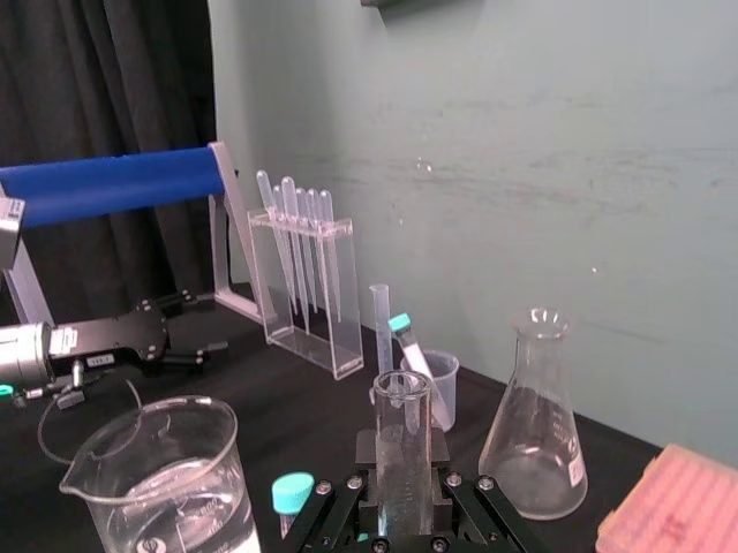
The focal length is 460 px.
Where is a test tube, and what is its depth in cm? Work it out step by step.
Pixel: (413, 513)
Edges: (376, 455), (429, 454)
Apparent size = √((429 − 376)² + (455 − 454)²) = 53 px
Physical size ≈ 1.7 cm
Depth = focal length × physical size / apparent size = 460 × 1.7 / 53 = 14.8 cm
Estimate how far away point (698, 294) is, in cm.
57.9
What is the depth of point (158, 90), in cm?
86.1
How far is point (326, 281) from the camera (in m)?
0.514
